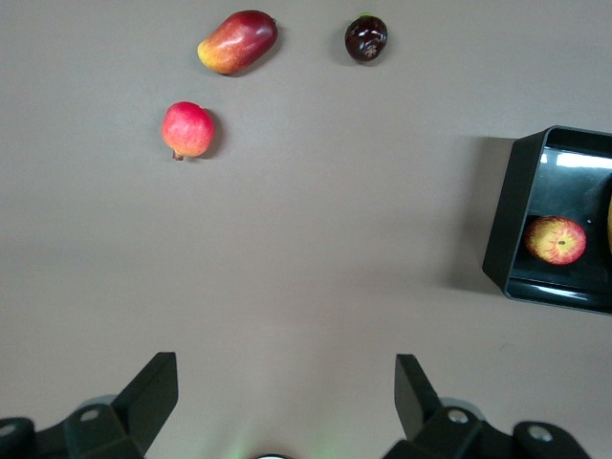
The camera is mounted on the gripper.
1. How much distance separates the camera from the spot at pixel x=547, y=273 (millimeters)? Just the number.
616
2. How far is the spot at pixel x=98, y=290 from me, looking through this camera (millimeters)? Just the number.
662
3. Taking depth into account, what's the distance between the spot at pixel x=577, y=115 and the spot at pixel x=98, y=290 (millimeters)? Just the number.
851
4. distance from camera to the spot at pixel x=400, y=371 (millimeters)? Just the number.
142
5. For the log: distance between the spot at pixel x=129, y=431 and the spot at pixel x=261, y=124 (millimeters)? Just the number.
539
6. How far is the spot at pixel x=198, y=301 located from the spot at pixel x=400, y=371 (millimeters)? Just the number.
568
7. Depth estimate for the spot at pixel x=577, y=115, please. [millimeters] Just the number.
571
